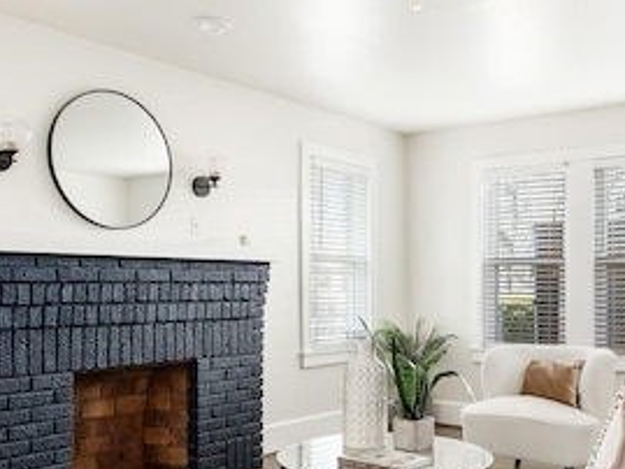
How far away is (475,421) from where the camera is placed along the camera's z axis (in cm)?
423

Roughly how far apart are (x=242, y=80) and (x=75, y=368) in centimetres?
214

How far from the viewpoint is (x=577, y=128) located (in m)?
5.60

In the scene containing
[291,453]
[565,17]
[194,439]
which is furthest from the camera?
[194,439]

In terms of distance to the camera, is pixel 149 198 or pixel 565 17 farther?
pixel 149 198

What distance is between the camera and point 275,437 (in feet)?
17.0

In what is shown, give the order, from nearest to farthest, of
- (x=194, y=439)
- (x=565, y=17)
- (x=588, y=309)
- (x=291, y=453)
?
(x=291, y=453) → (x=565, y=17) → (x=194, y=439) → (x=588, y=309)

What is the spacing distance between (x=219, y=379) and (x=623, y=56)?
2.98 m

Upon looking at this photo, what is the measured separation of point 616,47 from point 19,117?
3137 millimetres

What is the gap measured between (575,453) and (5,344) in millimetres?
2843

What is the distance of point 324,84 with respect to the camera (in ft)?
16.8

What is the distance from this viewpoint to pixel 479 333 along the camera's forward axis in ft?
19.7

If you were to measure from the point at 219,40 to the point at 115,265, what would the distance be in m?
1.33

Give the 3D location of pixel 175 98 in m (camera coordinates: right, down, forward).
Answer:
(-0.80, -0.80, 4.80)

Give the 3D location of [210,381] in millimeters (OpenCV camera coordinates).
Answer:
(-588, 871, 4506)

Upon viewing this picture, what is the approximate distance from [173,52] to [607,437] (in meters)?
3.48

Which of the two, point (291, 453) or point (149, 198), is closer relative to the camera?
point (291, 453)

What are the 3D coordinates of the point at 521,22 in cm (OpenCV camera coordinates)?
(104, -104, 382)

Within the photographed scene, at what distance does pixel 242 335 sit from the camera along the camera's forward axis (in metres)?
4.74

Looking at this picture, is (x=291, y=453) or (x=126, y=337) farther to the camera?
(x=126, y=337)

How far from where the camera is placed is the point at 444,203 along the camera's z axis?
6.33 metres

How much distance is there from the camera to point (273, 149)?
5.39 metres

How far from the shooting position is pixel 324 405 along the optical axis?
5548mm
